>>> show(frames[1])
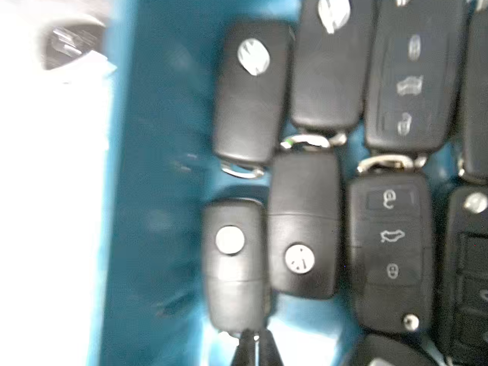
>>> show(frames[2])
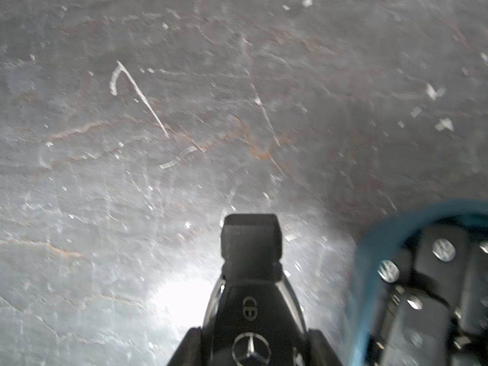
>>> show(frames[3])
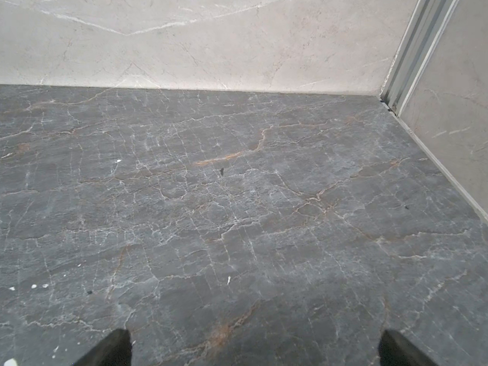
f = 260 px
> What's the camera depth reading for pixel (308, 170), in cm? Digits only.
28.6
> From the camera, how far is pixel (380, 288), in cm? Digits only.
19.2
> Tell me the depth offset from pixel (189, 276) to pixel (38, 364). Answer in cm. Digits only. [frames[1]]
6.1
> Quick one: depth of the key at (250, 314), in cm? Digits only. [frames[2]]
8.1
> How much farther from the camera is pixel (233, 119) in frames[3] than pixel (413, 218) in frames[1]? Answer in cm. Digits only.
25.6
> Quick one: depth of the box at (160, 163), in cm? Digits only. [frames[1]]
10.6
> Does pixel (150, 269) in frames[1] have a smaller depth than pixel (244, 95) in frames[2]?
Yes
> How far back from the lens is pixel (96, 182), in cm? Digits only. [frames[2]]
21.8
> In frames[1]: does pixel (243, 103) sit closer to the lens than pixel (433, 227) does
No
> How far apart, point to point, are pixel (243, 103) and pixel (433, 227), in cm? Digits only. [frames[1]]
9.3
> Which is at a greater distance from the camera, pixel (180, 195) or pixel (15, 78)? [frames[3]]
pixel (15, 78)
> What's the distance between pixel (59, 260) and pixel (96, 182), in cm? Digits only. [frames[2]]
6.9
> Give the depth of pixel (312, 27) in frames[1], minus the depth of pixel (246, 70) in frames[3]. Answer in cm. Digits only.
-31.8
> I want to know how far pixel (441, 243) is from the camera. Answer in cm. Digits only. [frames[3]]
22.3
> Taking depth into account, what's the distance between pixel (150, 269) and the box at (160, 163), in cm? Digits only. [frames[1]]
4.1
